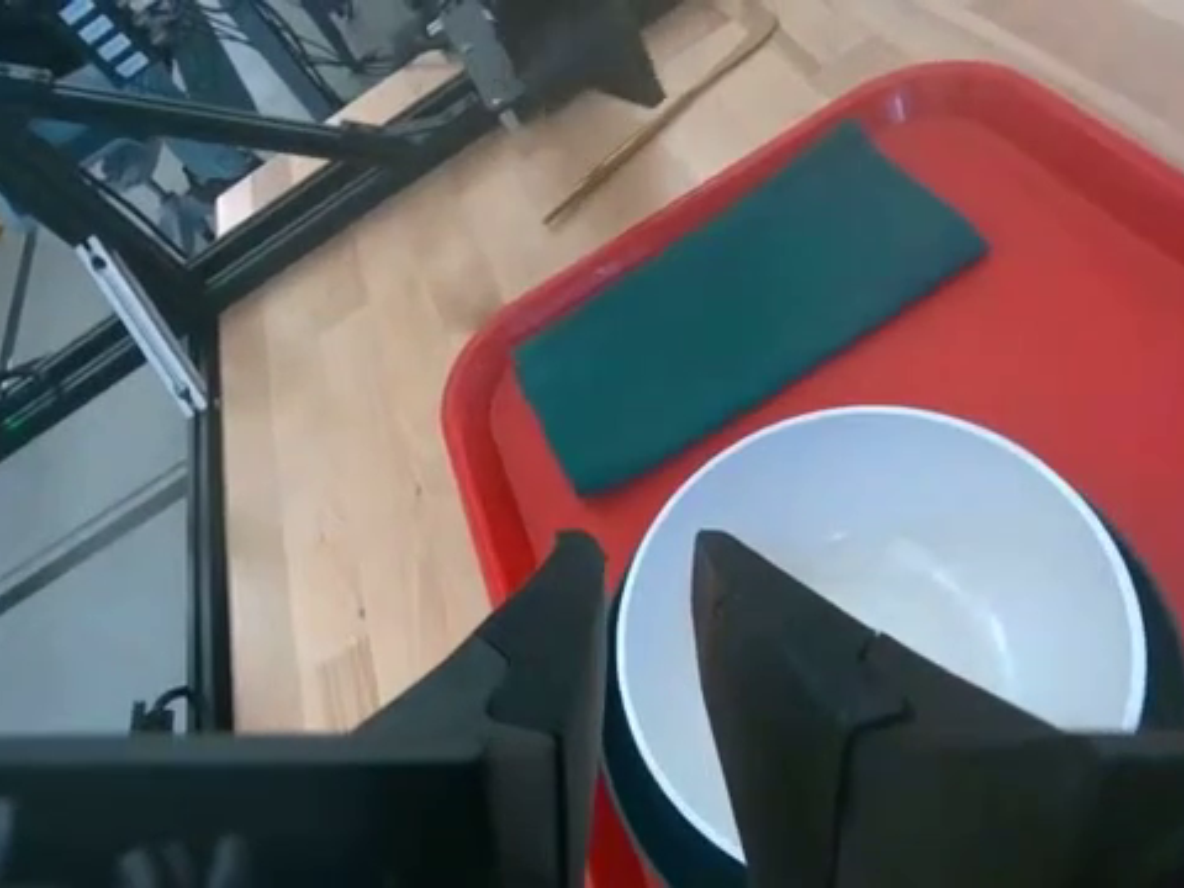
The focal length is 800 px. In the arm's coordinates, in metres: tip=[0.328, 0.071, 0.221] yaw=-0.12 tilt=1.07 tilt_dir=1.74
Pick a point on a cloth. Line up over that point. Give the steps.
Cloth: pixel (839, 242)
Where the gripper would land: (920, 848)
Error right in the picture ~ 0.030 m (measured parallel to the ground, though from here the point appears left of the landing spot)
Error up in the picture ~ 0.282 m
Picture right, in the arm's axes = (cos(yaw), sin(yaw)) = (cos(-0.12), sin(-0.12)) = (0.993, -0.120)
Picture up, in the arm's axes = (-sin(yaw), cos(yaw)) = (0.120, 0.993)
Move = error right * picture right + error up * picture up = 0.030 * (0.993, -0.120) + 0.282 * (0.120, 0.993) = (0.064, 0.276) m
Target = tip + move = (0.328, 0.071) + (0.064, 0.276) = (0.392, 0.347) m
Distance to move = sqrt(0.064**2 + 0.276**2) = 0.283 m
Already lined up (within 0.02 m)? 0.283 >= 0.02, so no
